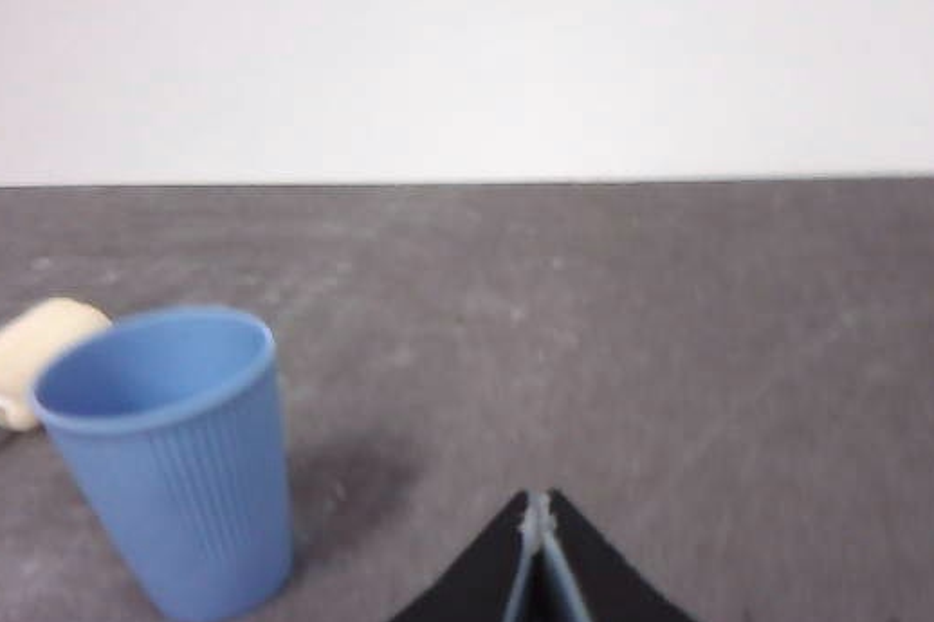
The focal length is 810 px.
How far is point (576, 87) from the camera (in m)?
0.711
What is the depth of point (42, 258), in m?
0.664
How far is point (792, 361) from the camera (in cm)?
45.8
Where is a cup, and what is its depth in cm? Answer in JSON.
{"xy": [141, 392], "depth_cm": 31.8}
